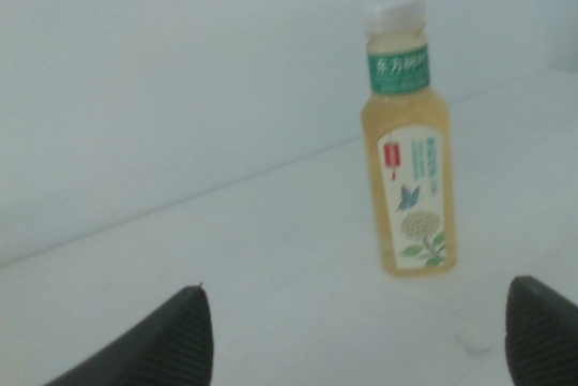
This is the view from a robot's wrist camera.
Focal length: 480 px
1. Tell me whether the jaws would still fall short of the bottle at pixel (405, 113) once pushed 0.097 metres along their axis.
Yes
2. left/right distance from the fingertips to the bottle at pixel (405, 113)
Reply in plain English.
That's 0.036 metres right.
3. What vertical correction in the tool frame aligns the tool tip with the bottle at pixel (405, 113)? Reply in plain English.
Moving 0.009 metres up aligns it.
